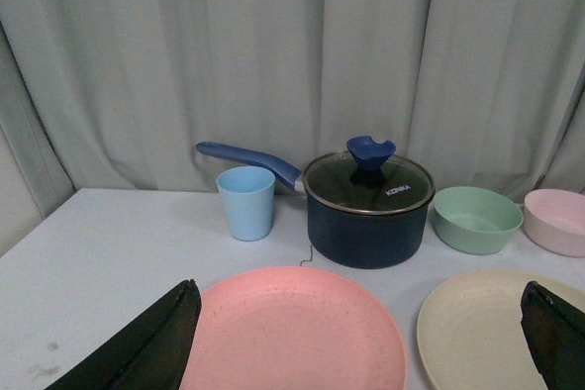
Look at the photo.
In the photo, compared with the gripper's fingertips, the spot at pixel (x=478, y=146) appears higher.
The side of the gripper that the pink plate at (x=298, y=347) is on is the left.
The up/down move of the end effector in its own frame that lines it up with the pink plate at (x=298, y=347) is 25.6 centimeters down.
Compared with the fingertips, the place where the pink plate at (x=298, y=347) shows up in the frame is lower.
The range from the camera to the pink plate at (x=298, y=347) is 39.6 centimeters.
